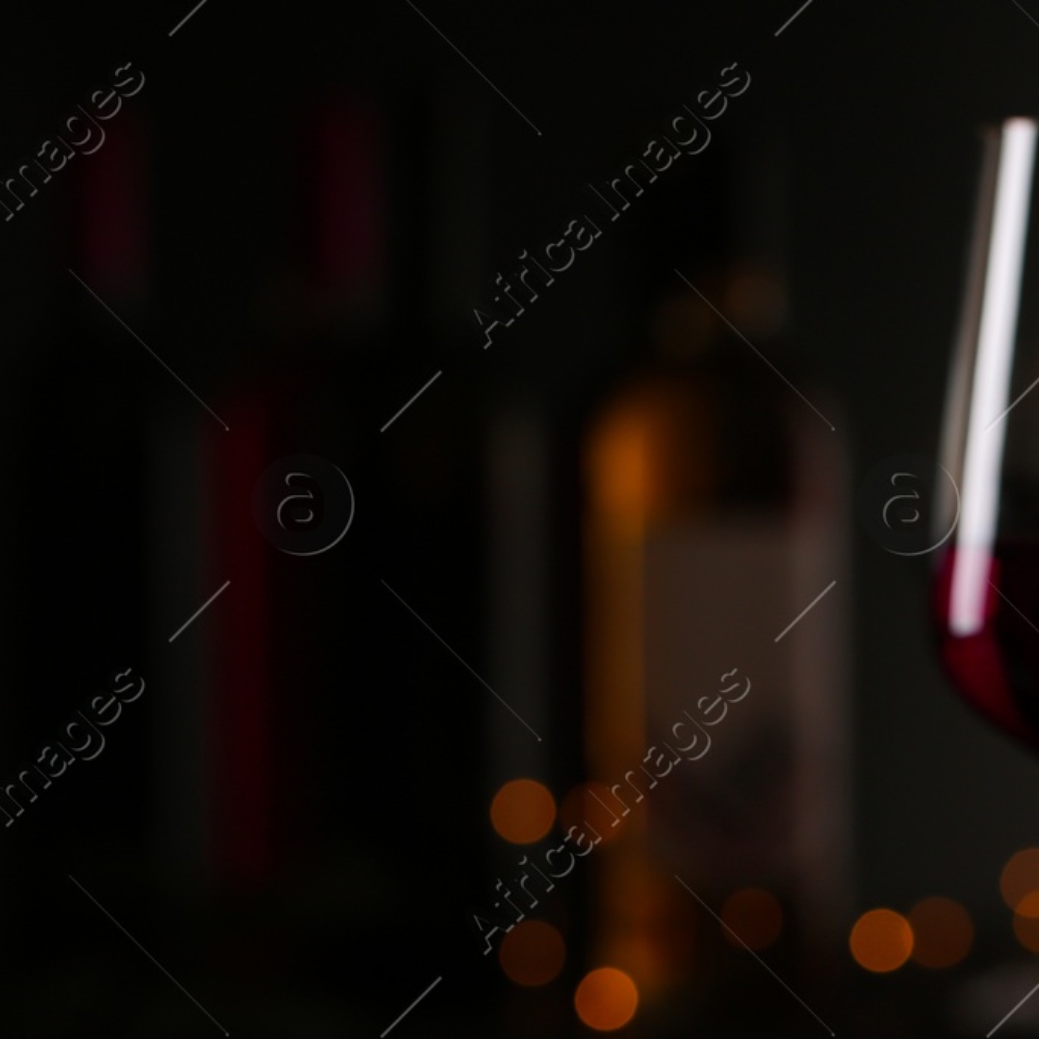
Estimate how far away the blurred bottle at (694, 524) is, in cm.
183.8
